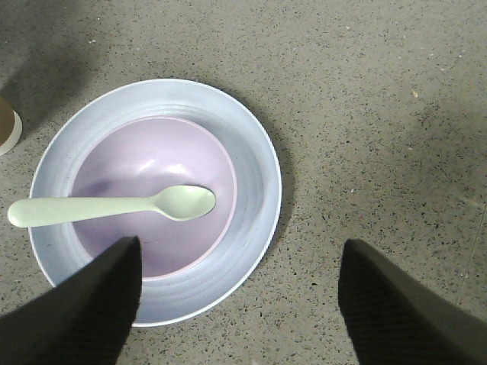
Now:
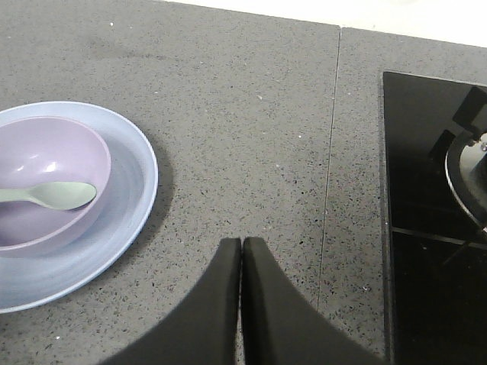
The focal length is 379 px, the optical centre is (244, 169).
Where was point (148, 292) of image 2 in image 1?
[255, 322]
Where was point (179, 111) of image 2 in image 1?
[312, 98]
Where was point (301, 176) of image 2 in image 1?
[445, 220]
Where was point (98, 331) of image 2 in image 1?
[206, 350]
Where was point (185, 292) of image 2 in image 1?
[291, 331]
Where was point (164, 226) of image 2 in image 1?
[278, 249]
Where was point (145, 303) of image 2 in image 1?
[251, 333]
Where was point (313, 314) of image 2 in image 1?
on the gripper
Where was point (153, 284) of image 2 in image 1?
[261, 314]
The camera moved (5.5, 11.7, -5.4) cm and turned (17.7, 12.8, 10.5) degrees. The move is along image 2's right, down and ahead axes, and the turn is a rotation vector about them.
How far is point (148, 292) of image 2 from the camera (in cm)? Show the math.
Match in image 1: (255, 322)
Lens distortion: small
Without the rotation = (255, 322) rotated by (-17.7, -12.8, -10.5) degrees = (209, 489)
Shift in y = 489 - 292 = 197 px
Pixels from centre = 489 - 169 = 320 px
Depth = (focal length × move down - pixels from centre × move ahead) / shift = (379 × 11.7 - 320 × (-5.4)) / 197 = (4434.3 - (-1728)) / 197 = 6162.3 / 197 = 31.3 cm
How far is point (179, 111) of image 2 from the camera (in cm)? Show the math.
Match in image 1: (312, 98)
Lens distortion: small
Without the rotation = (312, 98) rotated by (-17.7, -12.8, -10.5) degrees = (223, 213)
Shift in y = 213 - 111 = 102 px
Pixels from centre = 213 - 169 = 44 px
Depth = (focal length × move down - pixels from centre × move ahead) / shift = (379 × 11.7 - 44 × (-5.4)) / 102 = (4434.3 - (-237.6)) / 102 = 4671.9 / 102 = 45.8 cm
